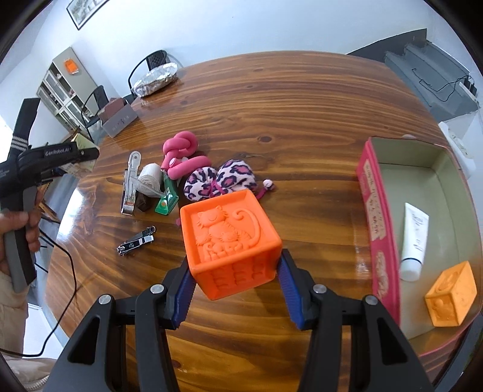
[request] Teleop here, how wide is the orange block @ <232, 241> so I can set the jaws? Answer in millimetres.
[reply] Roughly 52 mm.
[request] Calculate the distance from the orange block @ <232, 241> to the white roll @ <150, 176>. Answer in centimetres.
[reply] Roughly 19.7 cm.
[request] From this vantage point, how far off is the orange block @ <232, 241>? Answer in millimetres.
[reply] Roughly 103 mm.
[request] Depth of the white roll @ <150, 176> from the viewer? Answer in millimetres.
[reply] Roughly 243 mm.
